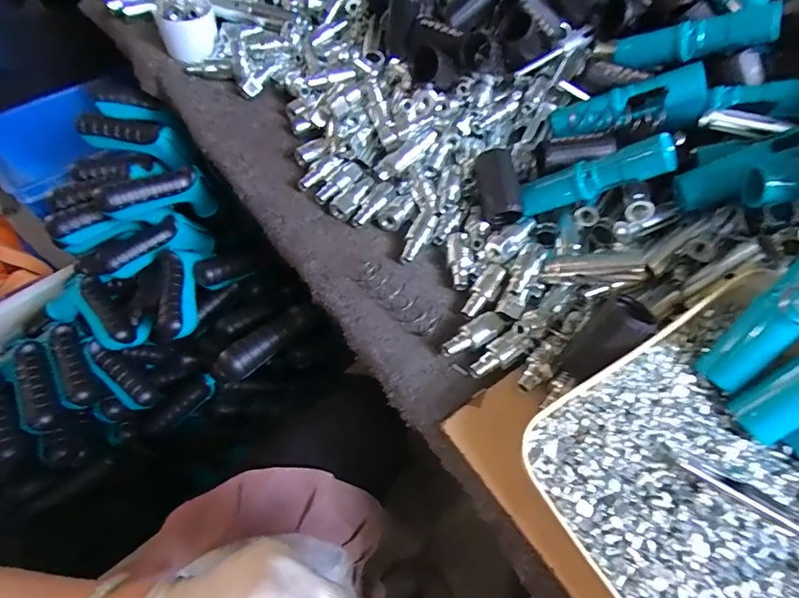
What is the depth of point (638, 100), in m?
0.383
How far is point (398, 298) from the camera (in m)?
0.369
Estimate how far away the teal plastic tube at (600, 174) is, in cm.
37.3
